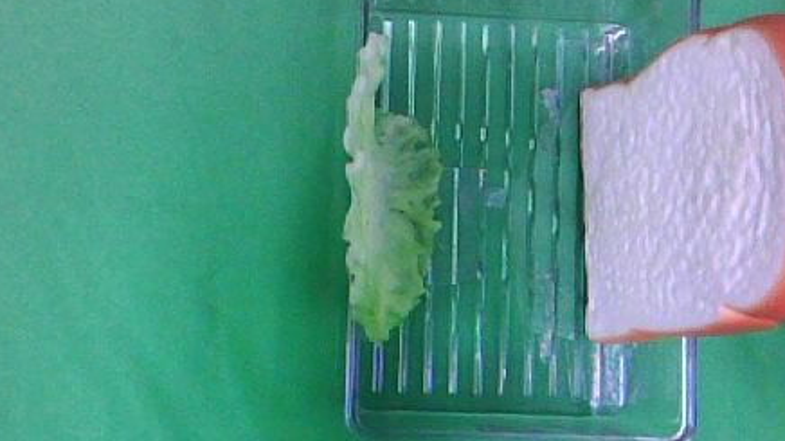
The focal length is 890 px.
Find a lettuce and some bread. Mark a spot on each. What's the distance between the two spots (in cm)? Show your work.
Lettuce: at (393, 170), depth: about 38.2 cm
Bread: at (717, 155), depth: about 29.1 cm
Offset across the image: about 9.9 cm
Depth offset = 38.2 - 29.1 = 9.1 cm
Total distance = sqrt(offset across the image^2 + depth offset^2) = sqrt(9.9^2 + 9.1^2) = 13.4 cm
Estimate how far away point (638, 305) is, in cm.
33.9
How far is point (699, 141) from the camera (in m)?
0.301
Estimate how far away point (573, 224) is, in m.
0.390
